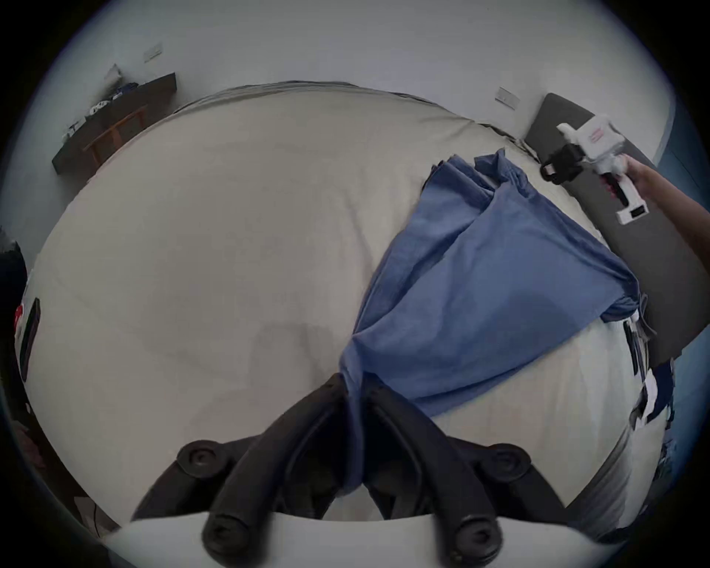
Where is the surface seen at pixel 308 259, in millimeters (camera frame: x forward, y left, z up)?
(160, 36, 19)

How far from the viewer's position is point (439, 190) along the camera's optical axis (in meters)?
0.240

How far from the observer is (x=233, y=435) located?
0.088 metres

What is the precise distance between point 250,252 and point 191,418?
130mm

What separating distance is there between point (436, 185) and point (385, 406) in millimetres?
267

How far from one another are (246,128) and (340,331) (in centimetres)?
43.0

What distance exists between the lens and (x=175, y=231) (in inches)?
6.12

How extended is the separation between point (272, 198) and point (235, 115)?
0.434m

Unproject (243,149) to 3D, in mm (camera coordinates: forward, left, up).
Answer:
(251, 173, 208)

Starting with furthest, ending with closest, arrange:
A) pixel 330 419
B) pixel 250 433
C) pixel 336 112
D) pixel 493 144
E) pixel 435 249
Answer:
pixel 493 144, pixel 336 112, pixel 435 249, pixel 250 433, pixel 330 419

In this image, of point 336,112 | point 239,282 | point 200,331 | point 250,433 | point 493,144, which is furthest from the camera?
point 493,144

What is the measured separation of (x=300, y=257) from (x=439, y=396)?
0.152m

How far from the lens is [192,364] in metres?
0.104

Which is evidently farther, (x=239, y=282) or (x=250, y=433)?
(x=239, y=282)

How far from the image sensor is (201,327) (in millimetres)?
118

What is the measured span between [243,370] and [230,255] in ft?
0.305

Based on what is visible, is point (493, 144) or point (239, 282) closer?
point (239, 282)

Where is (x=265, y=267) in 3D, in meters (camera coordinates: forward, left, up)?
(0.150, 0.068, 0.013)

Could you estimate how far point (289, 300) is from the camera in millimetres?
140

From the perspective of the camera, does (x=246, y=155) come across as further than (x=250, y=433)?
Yes

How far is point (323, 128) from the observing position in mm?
322

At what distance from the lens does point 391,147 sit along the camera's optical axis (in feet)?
1.009

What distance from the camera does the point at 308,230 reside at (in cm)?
17.6
